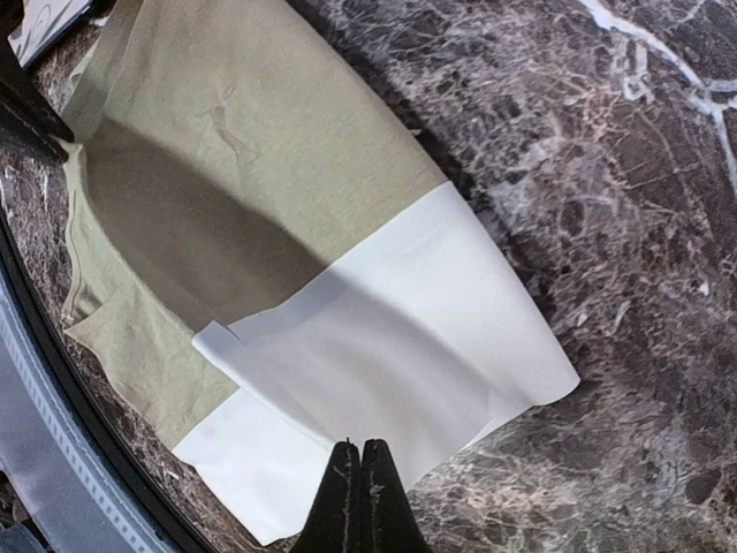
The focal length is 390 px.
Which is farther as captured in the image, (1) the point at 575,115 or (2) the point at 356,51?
(2) the point at 356,51

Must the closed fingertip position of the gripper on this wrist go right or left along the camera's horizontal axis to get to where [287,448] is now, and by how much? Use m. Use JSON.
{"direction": "left", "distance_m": 0.031}

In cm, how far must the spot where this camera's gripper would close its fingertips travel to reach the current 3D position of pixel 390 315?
5.1

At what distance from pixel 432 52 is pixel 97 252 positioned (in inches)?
8.08

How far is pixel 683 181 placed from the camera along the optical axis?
0.298 ft

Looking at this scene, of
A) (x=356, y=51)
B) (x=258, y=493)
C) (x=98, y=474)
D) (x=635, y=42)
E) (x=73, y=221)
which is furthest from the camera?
(x=98, y=474)

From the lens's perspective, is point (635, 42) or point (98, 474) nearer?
point (635, 42)

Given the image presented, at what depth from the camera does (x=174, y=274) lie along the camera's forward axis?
13.5cm

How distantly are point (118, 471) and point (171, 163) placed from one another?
0.24 metres

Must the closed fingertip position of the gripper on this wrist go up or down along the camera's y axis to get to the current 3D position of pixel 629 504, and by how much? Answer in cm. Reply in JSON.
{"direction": "down", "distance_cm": 3.4}

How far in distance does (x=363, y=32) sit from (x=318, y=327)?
4.11 inches

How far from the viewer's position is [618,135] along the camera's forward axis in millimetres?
97

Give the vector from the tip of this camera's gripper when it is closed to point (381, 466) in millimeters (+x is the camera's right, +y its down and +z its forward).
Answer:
(5, -10, -12)

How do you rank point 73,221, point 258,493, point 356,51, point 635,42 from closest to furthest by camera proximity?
point 635,42
point 356,51
point 258,493
point 73,221

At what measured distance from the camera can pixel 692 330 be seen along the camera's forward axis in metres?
0.10

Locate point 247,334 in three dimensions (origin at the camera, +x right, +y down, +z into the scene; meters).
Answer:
(-0.037, 0.019, 0.127)

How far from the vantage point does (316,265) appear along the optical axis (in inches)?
5.13

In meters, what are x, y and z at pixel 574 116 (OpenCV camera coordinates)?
(0.066, -0.049, 0.102)

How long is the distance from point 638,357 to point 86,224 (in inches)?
10.89

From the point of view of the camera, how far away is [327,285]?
12.9 centimetres

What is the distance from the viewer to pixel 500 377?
11.6 centimetres

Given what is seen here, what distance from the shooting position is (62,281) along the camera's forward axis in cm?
22.2

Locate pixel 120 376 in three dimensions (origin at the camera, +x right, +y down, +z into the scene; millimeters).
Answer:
(-128, 54, 182)

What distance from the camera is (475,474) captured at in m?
0.13

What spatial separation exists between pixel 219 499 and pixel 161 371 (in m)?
0.08
